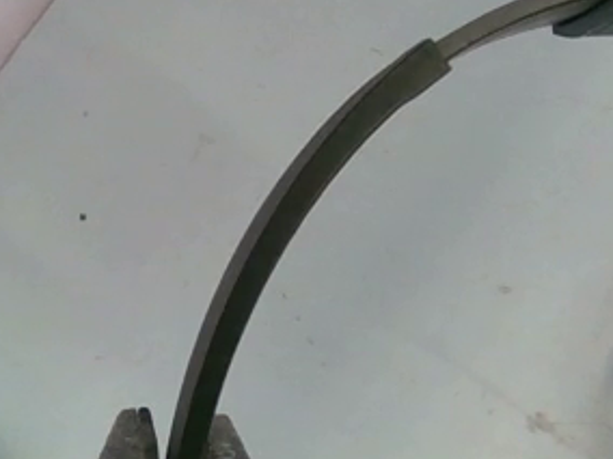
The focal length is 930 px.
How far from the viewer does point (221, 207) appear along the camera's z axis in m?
0.557

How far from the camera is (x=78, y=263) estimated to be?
0.573m

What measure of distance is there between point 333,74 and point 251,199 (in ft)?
0.293

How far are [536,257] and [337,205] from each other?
0.112 meters

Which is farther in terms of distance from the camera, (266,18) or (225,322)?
(266,18)

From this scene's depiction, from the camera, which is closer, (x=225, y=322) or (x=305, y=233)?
(x=225, y=322)

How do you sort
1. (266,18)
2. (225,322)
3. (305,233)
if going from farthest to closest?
(266,18), (305,233), (225,322)

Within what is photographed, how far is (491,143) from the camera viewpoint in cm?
52.4

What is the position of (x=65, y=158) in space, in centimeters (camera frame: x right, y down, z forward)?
(-16.0, -4.7, 60.6)

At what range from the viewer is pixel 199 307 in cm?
53.8

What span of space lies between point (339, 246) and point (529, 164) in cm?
10.9

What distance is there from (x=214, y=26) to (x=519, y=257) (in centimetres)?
24.9

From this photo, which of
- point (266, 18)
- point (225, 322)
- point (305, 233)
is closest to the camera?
point (225, 322)

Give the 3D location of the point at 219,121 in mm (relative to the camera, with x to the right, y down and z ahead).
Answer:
(-56, -66, 580)

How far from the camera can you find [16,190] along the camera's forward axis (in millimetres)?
609

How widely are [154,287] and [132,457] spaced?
44.2 cm

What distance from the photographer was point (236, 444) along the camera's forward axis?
0.123m

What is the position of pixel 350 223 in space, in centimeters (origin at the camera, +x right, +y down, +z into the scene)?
(2.3, -0.3, 52.9)

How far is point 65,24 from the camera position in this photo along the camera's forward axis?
64.7cm

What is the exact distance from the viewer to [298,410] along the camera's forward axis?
1.633 feet

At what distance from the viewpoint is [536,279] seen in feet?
1.605

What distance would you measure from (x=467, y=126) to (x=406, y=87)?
1.391 ft
